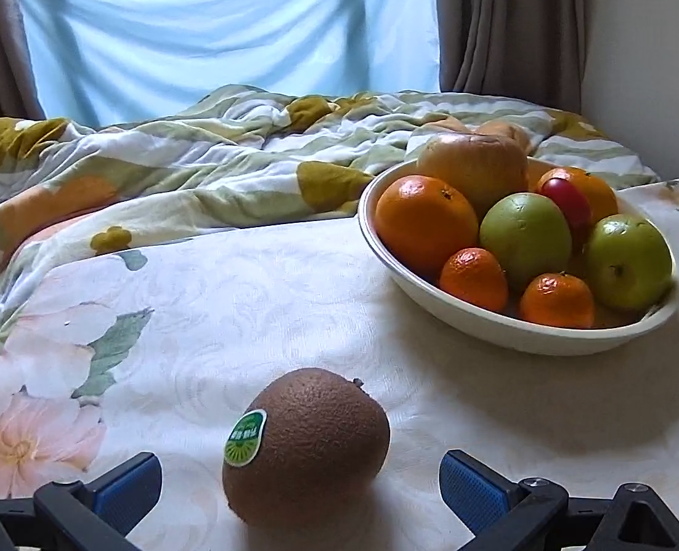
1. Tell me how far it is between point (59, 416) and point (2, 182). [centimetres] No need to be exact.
86 cm
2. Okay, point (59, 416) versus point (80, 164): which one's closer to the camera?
Point (59, 416)
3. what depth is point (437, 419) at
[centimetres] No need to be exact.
18 cm
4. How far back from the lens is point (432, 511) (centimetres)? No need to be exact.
15 cm
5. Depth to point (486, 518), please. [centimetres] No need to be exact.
10 cm
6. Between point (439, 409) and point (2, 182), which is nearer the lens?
Point (439, 409)
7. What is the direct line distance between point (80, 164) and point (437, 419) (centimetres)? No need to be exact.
78 cm
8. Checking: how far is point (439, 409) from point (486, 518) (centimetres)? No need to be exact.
9 cm
